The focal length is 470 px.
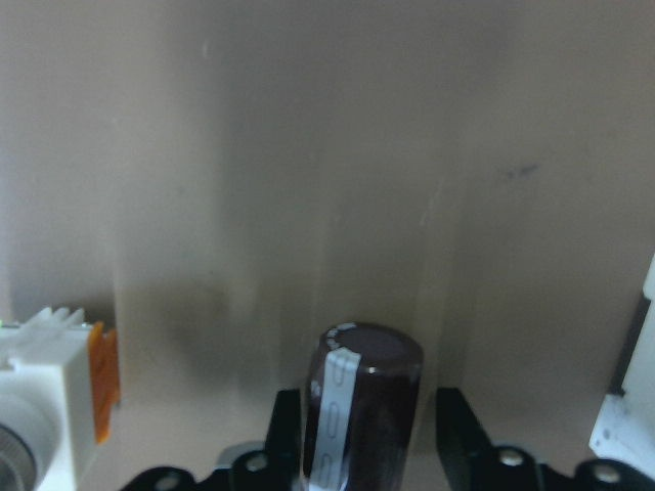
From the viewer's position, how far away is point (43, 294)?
0.462 ft

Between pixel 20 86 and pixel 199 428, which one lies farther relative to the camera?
pixel 199 428

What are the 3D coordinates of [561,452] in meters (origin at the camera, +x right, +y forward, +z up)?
(0.080, 0.164, -0.072)

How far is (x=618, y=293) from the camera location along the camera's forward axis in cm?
14.9

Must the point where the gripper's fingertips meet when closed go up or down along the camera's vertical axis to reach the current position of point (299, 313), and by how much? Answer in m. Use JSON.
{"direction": "up", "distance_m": 0.037}

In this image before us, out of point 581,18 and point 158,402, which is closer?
point 581,18

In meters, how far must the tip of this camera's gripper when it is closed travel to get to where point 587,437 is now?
0.077

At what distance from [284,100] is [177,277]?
6.0 centimetres

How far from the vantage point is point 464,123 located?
0.438 ft

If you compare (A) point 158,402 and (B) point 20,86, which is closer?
(B) point 20,86

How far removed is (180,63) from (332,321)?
0.280 ft

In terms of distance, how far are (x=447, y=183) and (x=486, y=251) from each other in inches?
0.96

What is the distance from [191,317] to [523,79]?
118 mm

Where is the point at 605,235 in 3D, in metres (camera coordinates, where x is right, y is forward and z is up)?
(0.083, 0.144, 0.003)

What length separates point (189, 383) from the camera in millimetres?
150

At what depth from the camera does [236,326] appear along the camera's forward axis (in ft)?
0.479

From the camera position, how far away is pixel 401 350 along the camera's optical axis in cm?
13.1

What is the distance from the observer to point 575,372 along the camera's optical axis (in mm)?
156

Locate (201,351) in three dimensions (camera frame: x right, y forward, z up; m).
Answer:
(-0.041, 0.147, -0.033)

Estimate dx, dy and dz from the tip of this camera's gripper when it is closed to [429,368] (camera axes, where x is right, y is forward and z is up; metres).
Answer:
(0.020, -0.007, 0.018)

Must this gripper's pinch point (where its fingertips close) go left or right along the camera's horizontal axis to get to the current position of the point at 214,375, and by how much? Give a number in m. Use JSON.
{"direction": "left", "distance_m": 0.049}

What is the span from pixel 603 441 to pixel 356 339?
0.310ft

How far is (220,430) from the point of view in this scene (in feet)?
0.508

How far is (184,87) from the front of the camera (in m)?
0.128

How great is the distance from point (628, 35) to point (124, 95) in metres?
0.139
